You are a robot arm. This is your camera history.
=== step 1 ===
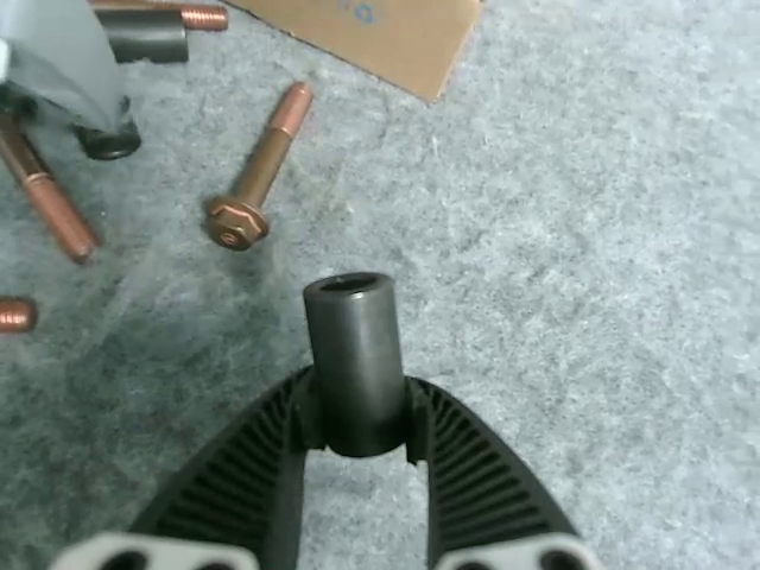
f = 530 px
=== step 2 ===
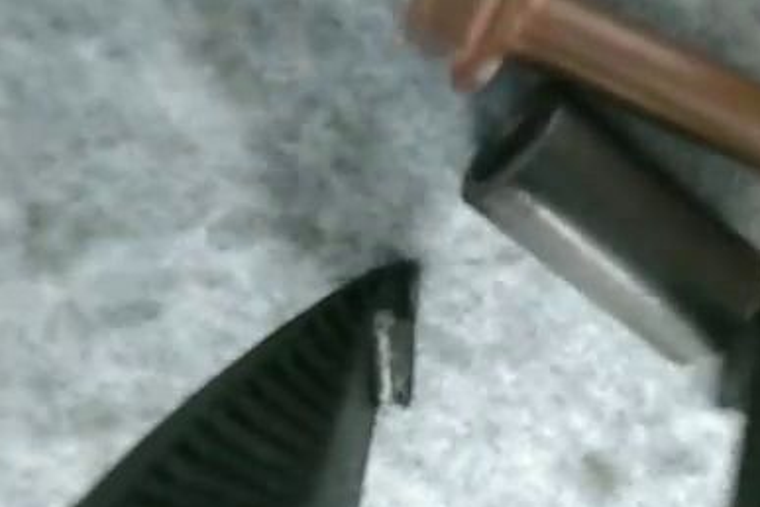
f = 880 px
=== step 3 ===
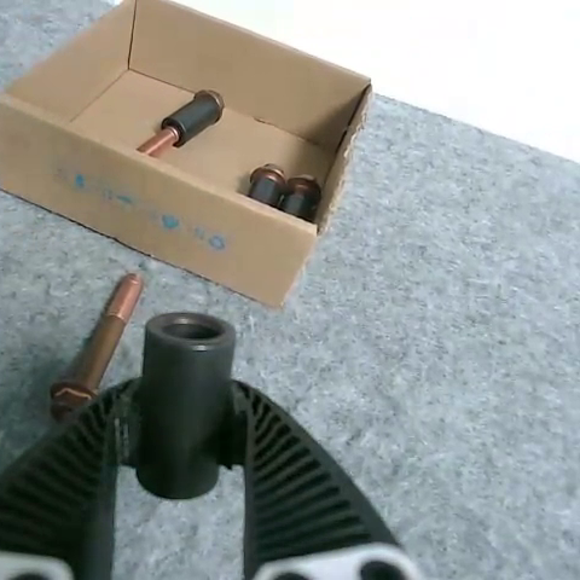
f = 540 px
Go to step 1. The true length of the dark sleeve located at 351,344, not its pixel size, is four centimetres.
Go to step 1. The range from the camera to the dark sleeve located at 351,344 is eleven centimetres.
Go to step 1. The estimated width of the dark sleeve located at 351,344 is two centimetres.
